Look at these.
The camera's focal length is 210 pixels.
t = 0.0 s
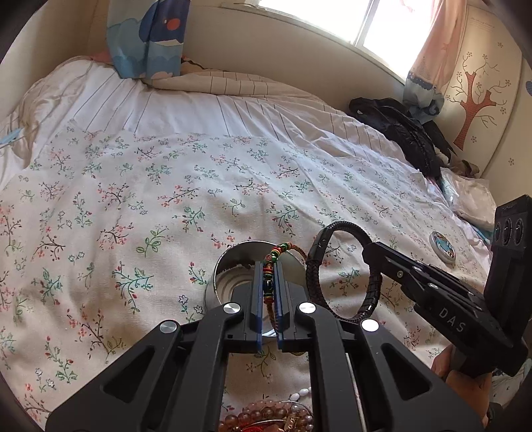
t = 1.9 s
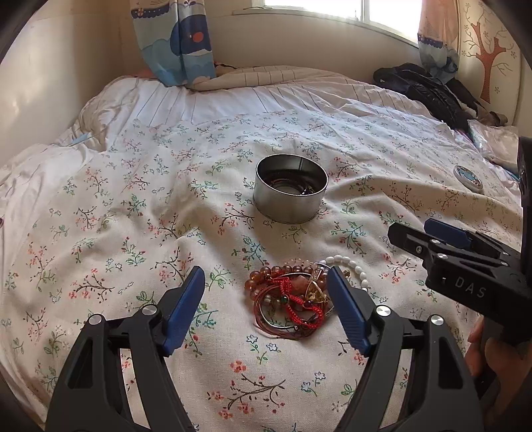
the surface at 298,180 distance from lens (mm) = 318
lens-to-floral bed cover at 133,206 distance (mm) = 270
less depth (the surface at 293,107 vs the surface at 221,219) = surface at 221,219
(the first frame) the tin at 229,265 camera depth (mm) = 206
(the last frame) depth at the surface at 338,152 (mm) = 343
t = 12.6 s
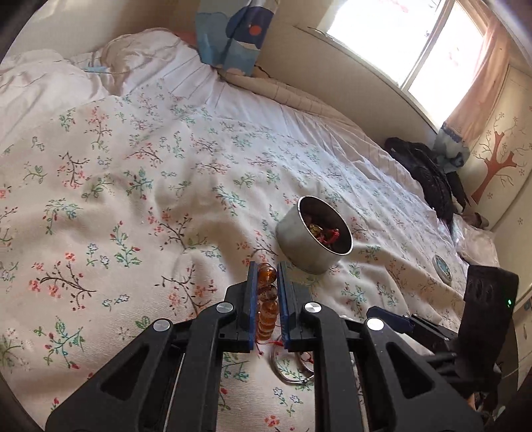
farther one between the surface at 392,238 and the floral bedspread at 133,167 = surface at 392,238
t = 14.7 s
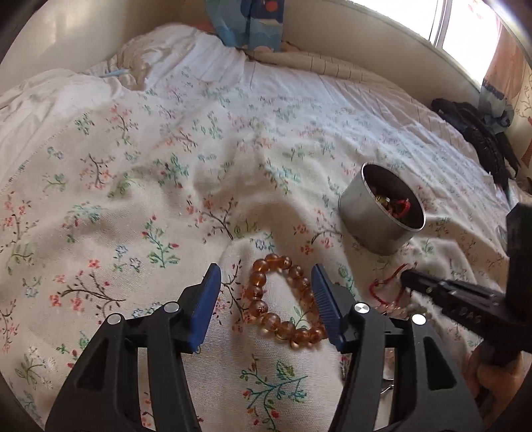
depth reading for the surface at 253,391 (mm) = 86
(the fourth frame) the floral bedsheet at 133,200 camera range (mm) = 158
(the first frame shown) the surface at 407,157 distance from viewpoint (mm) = 740
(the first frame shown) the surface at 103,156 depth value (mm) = 264
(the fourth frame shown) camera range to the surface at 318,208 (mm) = 194
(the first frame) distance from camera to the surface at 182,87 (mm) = 596
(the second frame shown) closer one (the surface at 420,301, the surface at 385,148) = surface at 420,301
